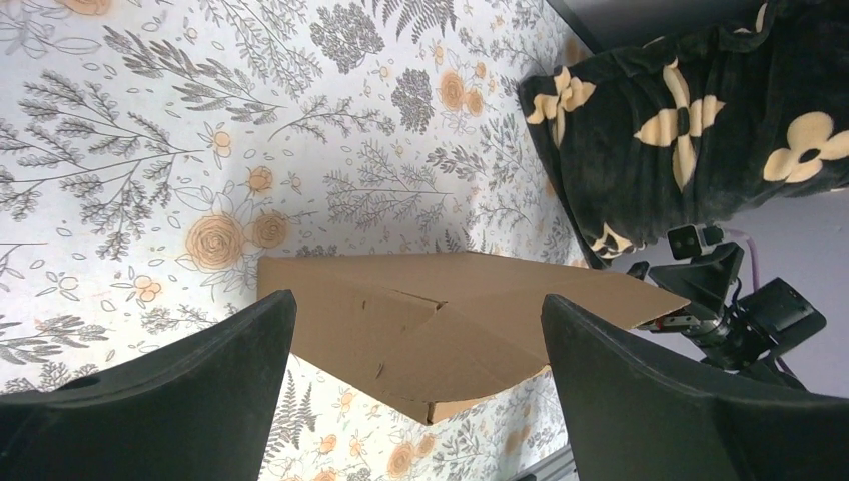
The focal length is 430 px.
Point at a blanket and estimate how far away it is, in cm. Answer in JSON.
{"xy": [688, 127], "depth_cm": 55.4}
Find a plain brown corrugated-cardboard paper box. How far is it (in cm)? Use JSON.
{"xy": [419, 326], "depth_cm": 19.7}
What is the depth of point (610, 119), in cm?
57.5
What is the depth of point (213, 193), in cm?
29.8
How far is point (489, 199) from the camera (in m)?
0.541
